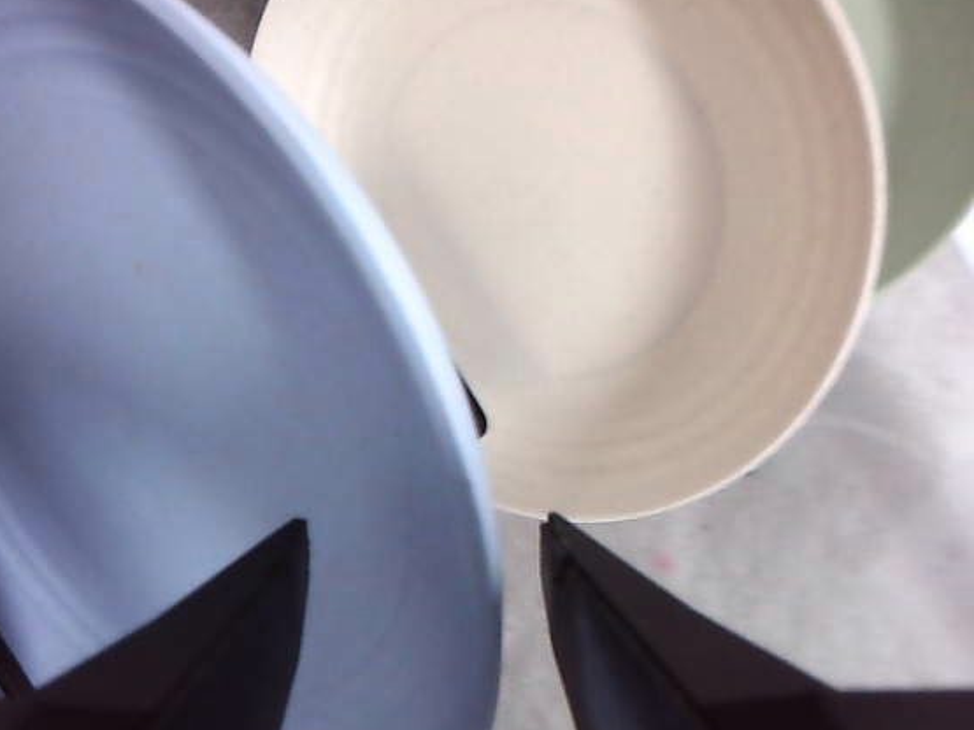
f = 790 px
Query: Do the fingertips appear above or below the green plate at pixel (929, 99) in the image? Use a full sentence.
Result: The fingertips appear below the green plate at pixel (929, 99) in the image.
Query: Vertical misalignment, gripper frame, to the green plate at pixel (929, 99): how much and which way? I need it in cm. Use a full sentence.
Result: On the wrist cam picture, the green plate at pixel (929, 99) is away from where the fingers aim, vertically, by 6.6 cm up.
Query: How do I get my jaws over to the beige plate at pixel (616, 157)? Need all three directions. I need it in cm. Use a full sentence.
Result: The arm brings its fingertips to the beige plate at pixel (616, 157) by translating the gripper 5.5 cm right, 5.1 cm up and 13.7 cm forward.
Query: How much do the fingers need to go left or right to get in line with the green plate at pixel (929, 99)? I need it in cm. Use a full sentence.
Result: The lateral move that lines the hand up with the green plate at pixel (929, 99) is 19.2 cm right.
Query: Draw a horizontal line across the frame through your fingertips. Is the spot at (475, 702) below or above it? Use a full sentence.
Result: The spot at (475, 702) appears below the fingertips in the frame.
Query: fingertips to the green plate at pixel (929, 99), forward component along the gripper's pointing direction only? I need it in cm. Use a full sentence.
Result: The green plate at pixel (929, 99) lies ahead of the gripper tips, along the gripper axis, by 22.0 cm.
